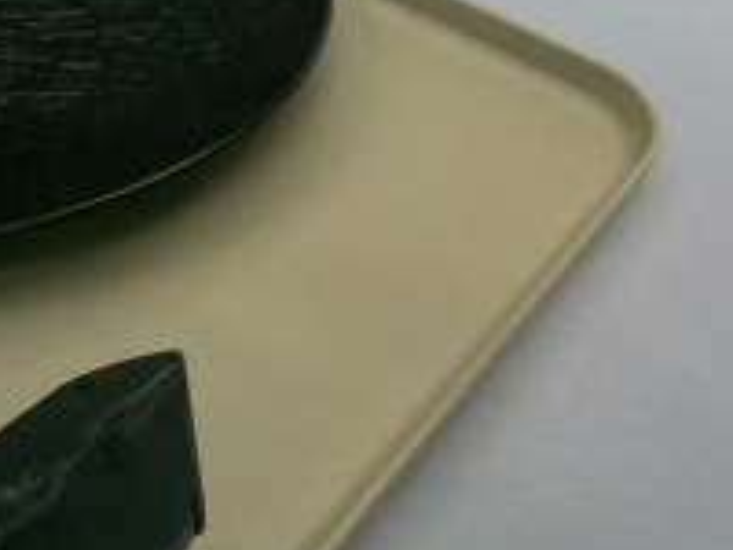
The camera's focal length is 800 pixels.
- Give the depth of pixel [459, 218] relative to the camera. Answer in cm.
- About 22 cm from the camera.
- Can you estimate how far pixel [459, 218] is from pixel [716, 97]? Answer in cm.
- Just about 12 cm.
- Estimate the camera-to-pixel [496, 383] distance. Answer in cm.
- Around 19 cm.
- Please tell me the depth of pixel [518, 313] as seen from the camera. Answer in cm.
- Around 19 cm.
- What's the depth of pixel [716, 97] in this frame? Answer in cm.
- Its depth is about 27 cm.
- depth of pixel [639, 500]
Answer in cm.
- It's roughly 17 cm from the lens.
